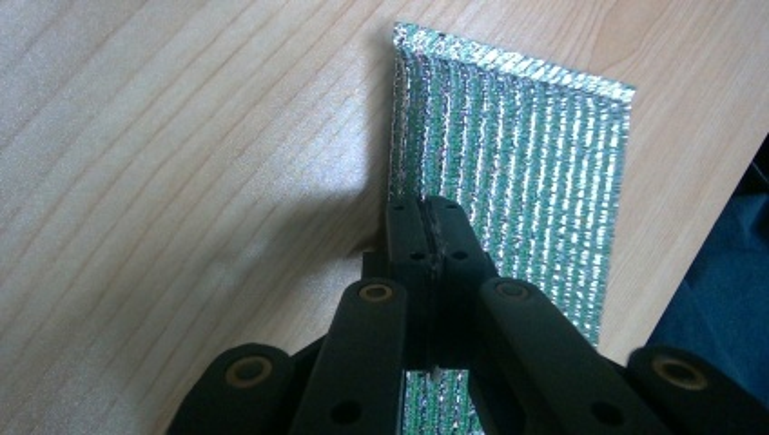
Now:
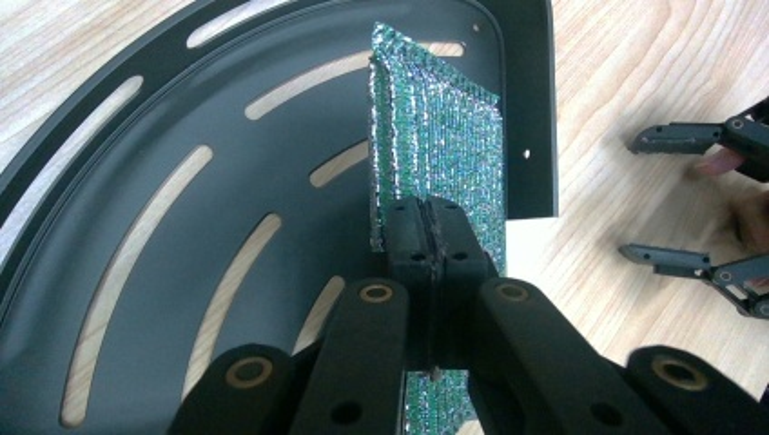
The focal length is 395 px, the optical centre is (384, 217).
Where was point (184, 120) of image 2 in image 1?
out of view
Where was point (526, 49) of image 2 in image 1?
out of view
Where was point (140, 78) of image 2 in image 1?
out of view
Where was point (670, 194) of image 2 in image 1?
out of view
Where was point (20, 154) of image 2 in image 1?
out of view
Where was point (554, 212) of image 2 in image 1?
out of view
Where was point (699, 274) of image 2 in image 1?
out of view
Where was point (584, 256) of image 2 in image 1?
out of view
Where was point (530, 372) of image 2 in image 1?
on the gripper
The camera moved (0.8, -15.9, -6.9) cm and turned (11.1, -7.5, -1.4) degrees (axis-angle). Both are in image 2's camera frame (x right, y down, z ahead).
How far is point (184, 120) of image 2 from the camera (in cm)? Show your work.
In image 1: out of view, so can't triangulate
Depth by eye: about 16.2 cm
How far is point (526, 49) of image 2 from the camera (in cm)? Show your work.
In image 1: out of view, so can't triangulate
Depth by eye: about 19.2 cm
